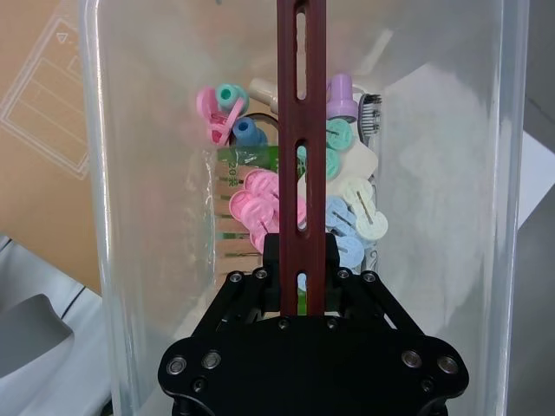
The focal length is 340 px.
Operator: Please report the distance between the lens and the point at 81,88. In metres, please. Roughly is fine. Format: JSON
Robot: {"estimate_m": 0.46}
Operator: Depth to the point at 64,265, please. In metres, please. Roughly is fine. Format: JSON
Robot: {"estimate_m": 0.50}
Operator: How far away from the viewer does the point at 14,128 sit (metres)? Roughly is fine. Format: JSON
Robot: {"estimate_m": 0.47}
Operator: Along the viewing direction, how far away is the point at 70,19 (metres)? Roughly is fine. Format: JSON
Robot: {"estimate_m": 0.45}
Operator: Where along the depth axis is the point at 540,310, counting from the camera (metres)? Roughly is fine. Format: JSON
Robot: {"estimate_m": 0.51}
